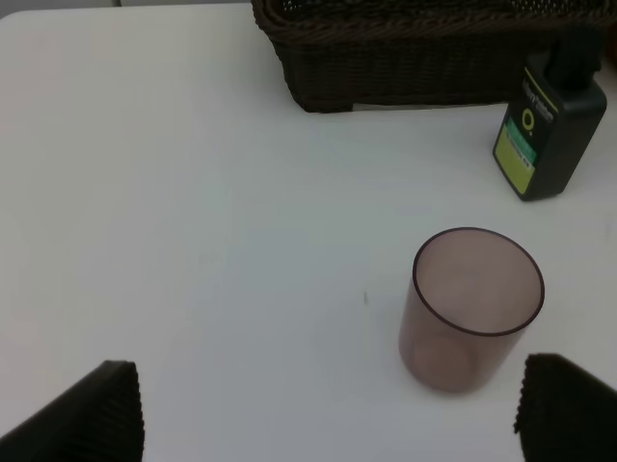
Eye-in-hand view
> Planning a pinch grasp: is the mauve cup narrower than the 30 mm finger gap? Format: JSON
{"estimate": false}
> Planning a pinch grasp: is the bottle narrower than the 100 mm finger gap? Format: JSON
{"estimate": true}
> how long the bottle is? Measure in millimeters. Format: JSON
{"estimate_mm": 135}
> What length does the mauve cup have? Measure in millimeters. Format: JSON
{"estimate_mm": 103}
